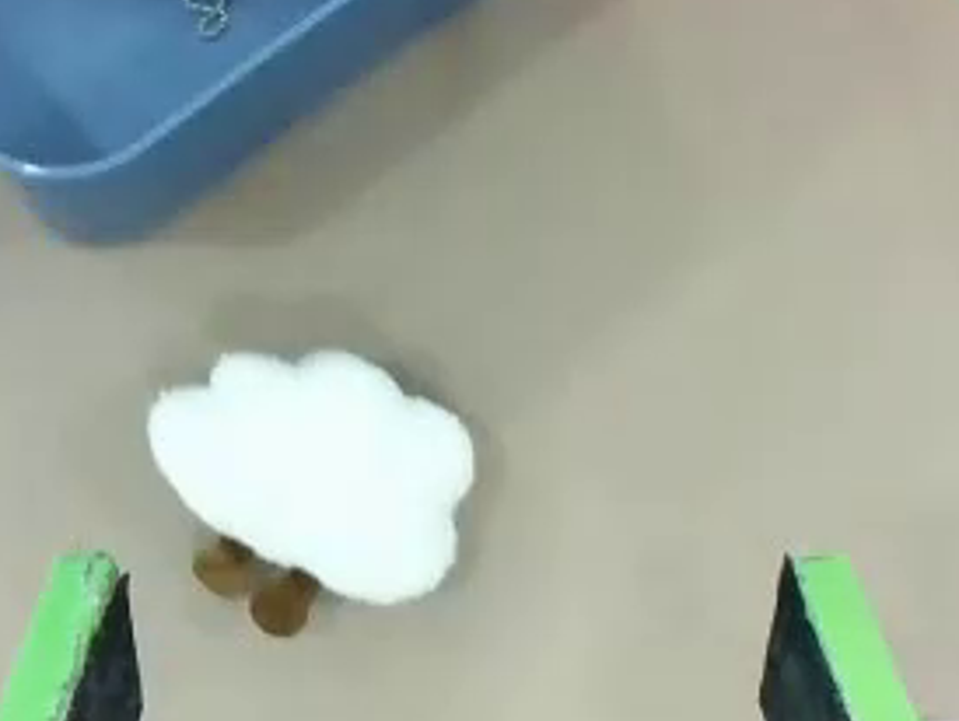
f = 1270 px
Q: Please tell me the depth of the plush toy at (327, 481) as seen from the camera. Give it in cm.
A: approx. 38.0 cm
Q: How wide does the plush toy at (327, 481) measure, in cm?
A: approx. 8.9 cm
